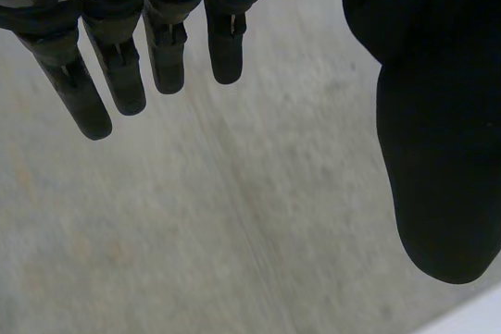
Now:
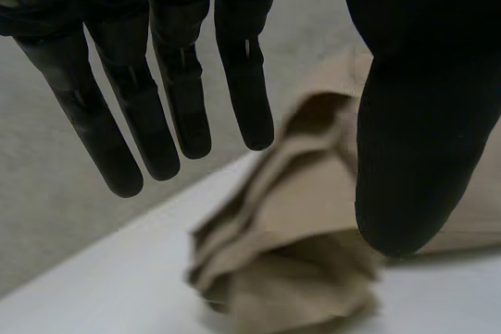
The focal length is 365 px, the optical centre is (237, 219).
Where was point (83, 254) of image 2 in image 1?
out of view
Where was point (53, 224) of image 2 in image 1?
out of view
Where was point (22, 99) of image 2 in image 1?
[184, 305]
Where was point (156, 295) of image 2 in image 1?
out of view
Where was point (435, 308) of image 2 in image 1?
out of view
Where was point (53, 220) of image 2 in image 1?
out of view
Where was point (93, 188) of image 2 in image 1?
out of view
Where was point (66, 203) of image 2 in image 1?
out of view
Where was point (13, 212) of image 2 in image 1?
out of view
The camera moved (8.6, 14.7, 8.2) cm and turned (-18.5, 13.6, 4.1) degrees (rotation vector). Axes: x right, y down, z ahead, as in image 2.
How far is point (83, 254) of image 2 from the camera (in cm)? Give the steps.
Match in image 1: out of view, so can't triangulate
Depth ≈ 64.0 cm
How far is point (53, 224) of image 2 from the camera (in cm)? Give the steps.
Match in image 1: out of view, so can't triangulate
Depth ≈ 63.2 cm
